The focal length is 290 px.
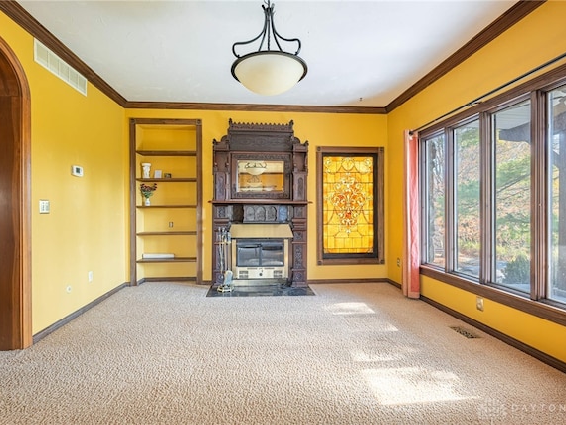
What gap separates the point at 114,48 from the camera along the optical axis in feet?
9.63

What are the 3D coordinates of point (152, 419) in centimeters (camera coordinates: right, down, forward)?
(-74, 117, 161)

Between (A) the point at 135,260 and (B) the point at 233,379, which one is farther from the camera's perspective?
(A) the point at 135,260

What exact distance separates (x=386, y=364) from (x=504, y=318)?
127 cm

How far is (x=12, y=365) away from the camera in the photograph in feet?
6.99

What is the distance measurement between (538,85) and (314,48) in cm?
191

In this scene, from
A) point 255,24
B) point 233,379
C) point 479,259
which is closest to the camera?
point 233,379

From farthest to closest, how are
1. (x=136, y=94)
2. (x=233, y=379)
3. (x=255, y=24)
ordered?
1. (x=136, y=94)
2. (x=255, y=24)
3. (x=233, y=379)

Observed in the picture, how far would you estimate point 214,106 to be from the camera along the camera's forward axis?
15.1ft

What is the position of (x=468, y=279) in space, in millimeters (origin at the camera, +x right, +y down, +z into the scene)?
(1966, 712, 3219)

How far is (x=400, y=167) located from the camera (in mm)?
4520

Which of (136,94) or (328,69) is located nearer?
(328,69)

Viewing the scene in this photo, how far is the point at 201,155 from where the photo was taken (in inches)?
182

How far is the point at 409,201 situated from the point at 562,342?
2.11 meters

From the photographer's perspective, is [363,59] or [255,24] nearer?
[255,24]

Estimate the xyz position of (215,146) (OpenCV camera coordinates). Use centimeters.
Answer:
(-106, -102, 450)

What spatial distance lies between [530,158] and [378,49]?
173 cm

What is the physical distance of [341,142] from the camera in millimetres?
4884

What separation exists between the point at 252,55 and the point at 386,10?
1270 mm

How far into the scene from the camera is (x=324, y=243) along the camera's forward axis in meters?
4.89

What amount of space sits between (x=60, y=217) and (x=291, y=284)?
313 cm

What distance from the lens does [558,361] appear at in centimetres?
222

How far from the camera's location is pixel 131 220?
4500 mm
